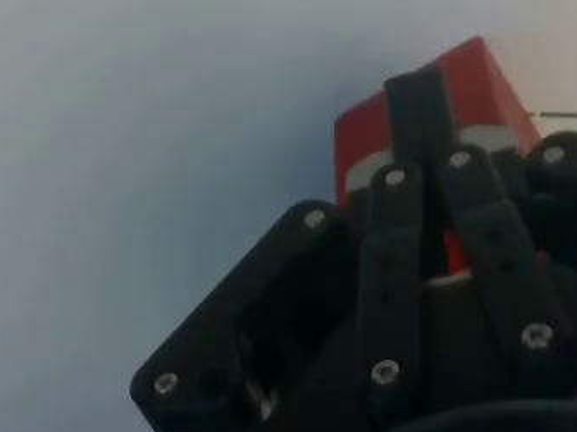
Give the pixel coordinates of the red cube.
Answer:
(490,93)

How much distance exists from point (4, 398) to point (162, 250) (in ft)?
0.319

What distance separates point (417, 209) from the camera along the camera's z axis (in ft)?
0.561

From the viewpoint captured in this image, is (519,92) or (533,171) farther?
(519,92)

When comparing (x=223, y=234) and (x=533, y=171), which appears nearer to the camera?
(x=533, y=171)

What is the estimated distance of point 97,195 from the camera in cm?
33.3

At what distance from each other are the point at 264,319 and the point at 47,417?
24.0 cm

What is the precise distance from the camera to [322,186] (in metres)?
0.327

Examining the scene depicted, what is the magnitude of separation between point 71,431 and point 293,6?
0.642 feet

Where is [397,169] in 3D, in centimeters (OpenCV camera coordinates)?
(1.9, -0.8, 18.7)

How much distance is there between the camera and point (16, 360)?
37.8 cm

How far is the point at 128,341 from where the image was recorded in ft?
1.213

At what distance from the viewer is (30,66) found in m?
0.307

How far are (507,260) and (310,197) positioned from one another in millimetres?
183

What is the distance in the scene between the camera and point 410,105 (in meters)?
0.212

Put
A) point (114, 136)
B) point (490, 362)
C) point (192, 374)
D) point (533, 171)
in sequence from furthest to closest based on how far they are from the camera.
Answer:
point (114, 136) → point (533, 171) → point (192, 374) → point (490, 362)

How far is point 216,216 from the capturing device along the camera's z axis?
0.335 metres

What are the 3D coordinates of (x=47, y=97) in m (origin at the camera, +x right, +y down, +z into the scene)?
(-0.071, -0.035, 0.313)
